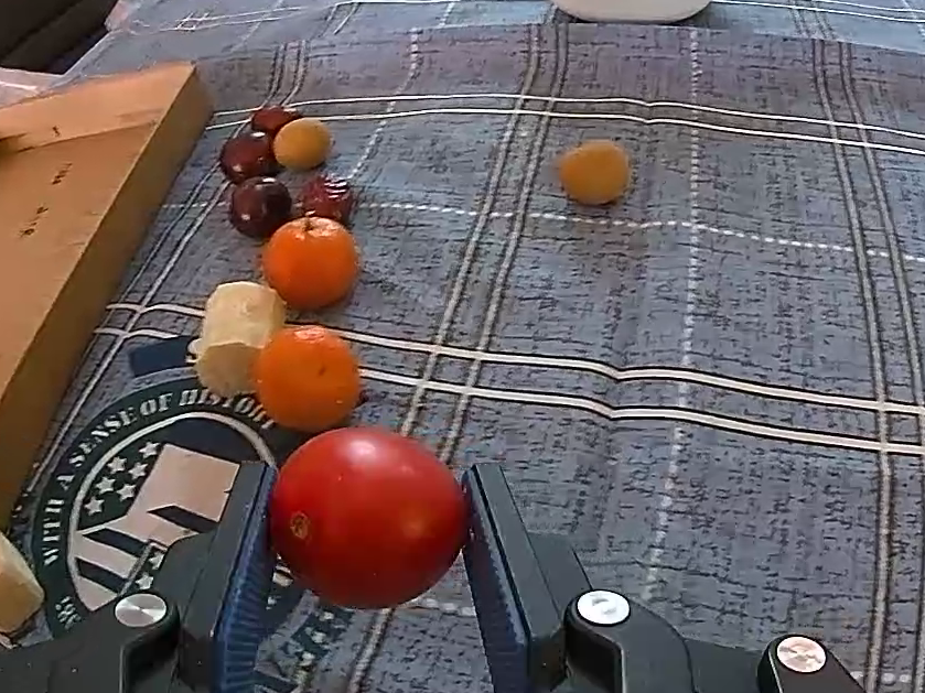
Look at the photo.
(1) Would you say the red tomato at x=368, y=520 is wider than 1.8 inches? Write 1 for yes and 0 for no.
Solution: 0
(2) Estimate the true distance between the red tomato at x=368, y=520 and the blue checked cloth at x=852, y=381. I need it in inches. Leave out the unit.
Solution: 6.8
(3) For this image, determine the depth of the red tomato at x=368, y=520. I need it in inches. Leave out the unit.
Solution: 3.9
